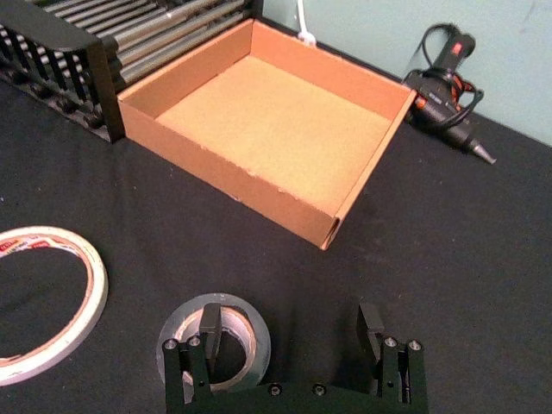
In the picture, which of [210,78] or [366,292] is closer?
[366,292]

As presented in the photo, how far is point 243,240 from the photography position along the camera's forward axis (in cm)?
25.0

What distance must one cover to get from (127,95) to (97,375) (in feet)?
0.668

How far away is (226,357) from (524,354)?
0.658 ft

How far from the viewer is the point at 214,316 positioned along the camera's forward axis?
0.169 m

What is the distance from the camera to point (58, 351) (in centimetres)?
18.0

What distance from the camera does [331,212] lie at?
0.918 ft

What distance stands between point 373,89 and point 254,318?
0.922ft

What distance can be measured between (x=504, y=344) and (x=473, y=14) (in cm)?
33.9

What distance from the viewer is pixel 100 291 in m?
0.201

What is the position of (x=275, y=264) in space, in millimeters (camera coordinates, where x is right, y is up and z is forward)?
(-2, -37, 241)

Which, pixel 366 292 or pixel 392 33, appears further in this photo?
pixel 392 33

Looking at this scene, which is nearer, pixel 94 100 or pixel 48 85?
pixel 94 100

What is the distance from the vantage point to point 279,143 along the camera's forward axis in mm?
321

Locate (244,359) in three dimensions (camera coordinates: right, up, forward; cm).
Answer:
(-2.0, -8.7, 19.9)

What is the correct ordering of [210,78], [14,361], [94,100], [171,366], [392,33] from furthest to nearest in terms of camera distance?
[392,33], [210,78], [94,100], [14,361], [171,366]

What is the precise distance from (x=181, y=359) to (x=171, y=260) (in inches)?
3.69

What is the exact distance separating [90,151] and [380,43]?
36.5cm

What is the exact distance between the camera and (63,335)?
184mm

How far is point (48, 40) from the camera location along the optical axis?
8.55 inches

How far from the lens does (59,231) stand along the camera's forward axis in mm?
221

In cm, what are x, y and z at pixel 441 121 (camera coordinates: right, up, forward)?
(16.9, 9.4, 35.1)

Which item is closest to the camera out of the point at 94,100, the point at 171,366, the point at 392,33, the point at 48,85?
the point at 171,366
